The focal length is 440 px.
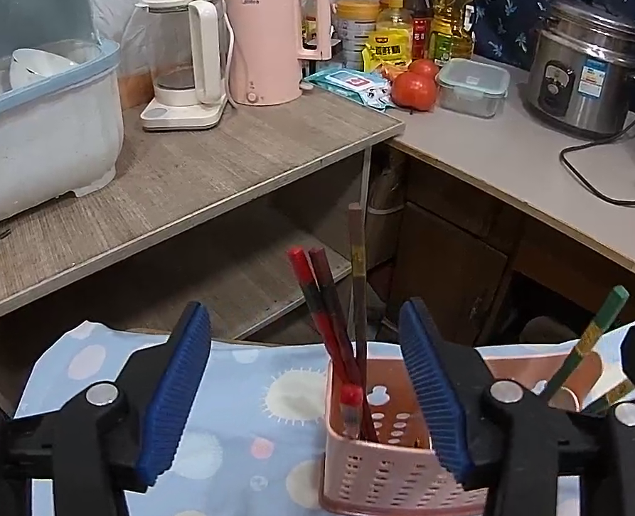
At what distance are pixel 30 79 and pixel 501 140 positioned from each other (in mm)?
788

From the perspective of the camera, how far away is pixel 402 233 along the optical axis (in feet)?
3.330

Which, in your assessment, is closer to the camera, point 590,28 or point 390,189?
point 590,28

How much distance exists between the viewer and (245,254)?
3.205 feet

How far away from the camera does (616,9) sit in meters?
0.703

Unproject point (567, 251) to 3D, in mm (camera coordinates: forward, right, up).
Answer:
(656, 423, -2)

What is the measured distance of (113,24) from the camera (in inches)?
25.42

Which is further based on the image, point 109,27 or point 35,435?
point 109,27

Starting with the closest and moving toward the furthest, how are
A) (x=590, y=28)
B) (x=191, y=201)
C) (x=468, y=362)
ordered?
1. (x=468, y=362)
2. (x=191, y=201)
3. (x=590, y=28)

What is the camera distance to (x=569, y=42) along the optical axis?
66.3cm

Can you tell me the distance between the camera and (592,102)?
698 mm

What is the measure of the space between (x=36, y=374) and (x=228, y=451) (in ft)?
0.739

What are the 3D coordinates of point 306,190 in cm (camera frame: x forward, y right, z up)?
(96.7, -2.4, 14.9)

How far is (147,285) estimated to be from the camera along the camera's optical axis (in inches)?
34.64

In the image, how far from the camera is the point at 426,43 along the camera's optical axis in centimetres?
93.8

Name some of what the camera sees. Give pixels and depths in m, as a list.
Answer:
- patterned cloth (231, 514): 0.307 m
- pink caddy (377, 471): 0.246 m

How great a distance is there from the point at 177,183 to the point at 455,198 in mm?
545

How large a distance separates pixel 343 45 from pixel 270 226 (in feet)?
1.518
